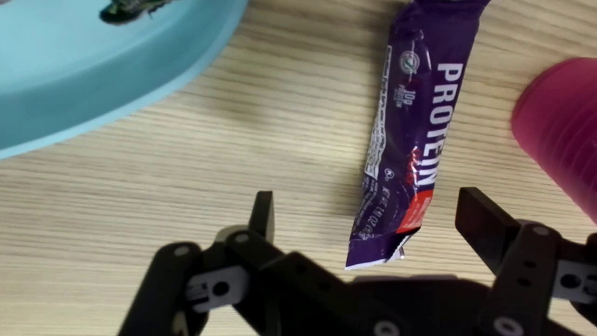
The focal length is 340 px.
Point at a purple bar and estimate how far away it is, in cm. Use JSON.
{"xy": [415, 117], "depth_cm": 15.1}
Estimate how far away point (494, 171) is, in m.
0.214
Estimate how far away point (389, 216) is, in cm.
18.0
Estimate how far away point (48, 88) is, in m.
0.146
